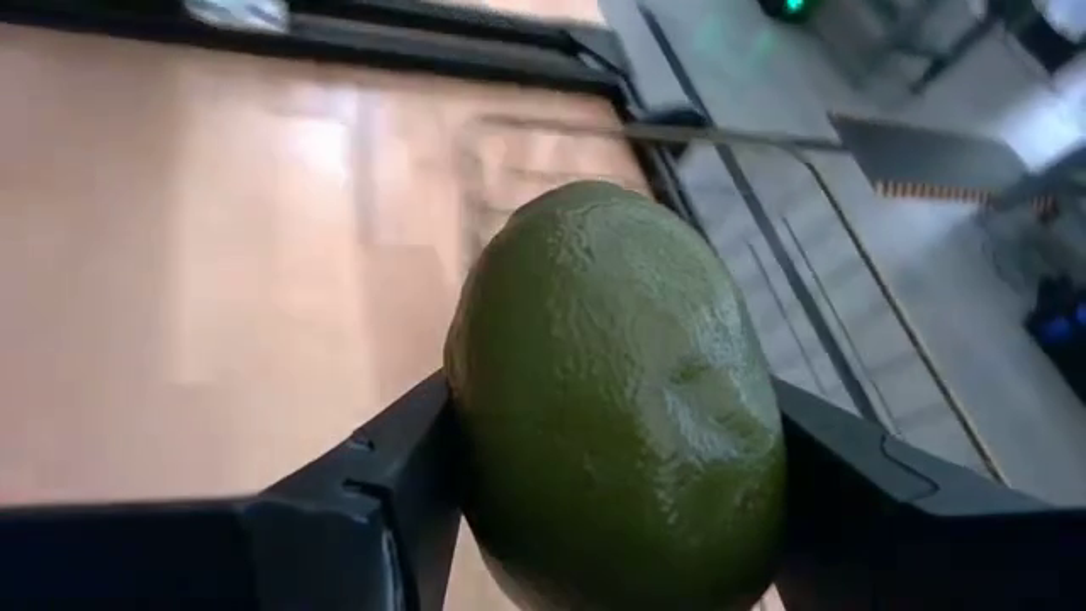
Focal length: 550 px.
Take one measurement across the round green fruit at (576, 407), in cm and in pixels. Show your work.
Real span ≈ 4.6 cm
Endpoints: (461, 424), (769, 380)
Span in the image = √((769 − 461)² + (424 − 380)²) = 311 px
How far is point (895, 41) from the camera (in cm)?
346.0
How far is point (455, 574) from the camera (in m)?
0.264
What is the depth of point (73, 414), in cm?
24.3
